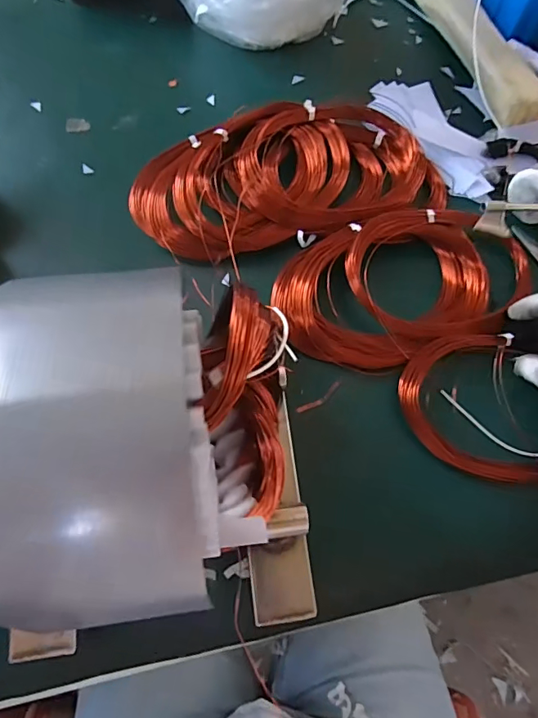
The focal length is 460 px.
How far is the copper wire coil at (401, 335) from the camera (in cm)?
36.5
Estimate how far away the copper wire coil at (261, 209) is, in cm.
39.7
